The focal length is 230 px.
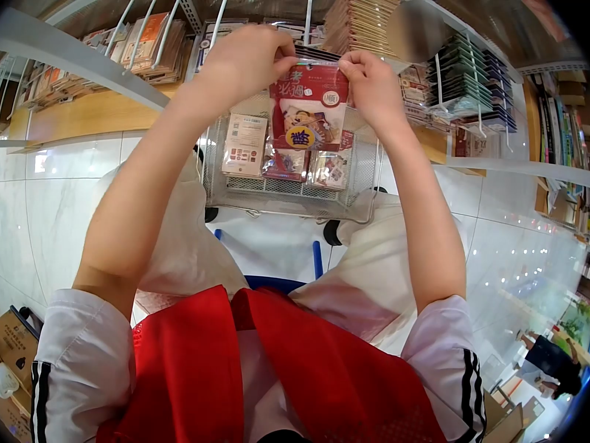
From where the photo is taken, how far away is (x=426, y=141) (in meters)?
0.61

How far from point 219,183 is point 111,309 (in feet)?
1.47

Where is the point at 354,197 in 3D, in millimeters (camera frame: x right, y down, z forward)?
(159, -64, 587)

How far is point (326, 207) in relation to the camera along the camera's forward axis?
60.4 cm

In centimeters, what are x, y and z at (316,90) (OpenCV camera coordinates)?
(2.9, -16.3, 25.0)

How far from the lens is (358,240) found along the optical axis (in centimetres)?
42.6

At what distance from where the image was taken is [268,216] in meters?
0.72

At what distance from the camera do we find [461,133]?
0.60m

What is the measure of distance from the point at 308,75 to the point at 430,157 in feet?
1.94

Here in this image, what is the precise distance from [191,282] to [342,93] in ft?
1.07

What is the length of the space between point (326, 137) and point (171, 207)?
23.4 centimetres

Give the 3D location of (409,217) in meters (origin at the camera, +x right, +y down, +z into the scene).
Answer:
(0.135, -0.004, 0.244)

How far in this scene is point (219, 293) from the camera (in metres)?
0.23

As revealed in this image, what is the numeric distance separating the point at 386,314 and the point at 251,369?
0.22 m

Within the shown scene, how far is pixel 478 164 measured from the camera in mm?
564

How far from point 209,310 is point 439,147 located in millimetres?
787

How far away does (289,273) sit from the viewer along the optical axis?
77.0 cm

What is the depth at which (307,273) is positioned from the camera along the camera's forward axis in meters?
0.77
